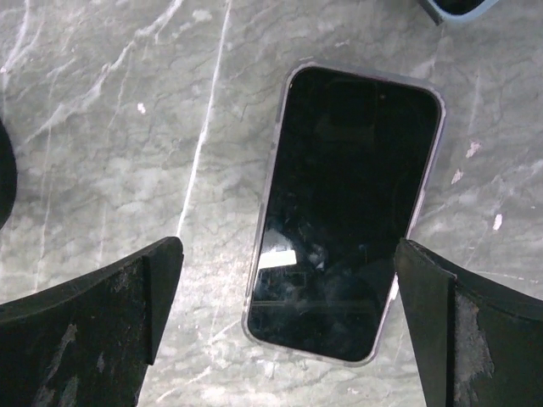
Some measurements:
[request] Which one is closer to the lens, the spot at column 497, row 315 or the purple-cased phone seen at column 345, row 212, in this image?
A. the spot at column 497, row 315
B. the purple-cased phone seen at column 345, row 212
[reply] A
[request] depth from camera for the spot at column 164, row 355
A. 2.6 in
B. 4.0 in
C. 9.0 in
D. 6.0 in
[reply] C
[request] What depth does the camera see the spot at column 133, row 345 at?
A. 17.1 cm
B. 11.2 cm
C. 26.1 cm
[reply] B
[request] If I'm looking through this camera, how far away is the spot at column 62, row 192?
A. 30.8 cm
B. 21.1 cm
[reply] B
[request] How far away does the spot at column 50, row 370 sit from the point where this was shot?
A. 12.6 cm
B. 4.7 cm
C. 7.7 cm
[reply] C
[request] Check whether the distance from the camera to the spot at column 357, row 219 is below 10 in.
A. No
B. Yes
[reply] B
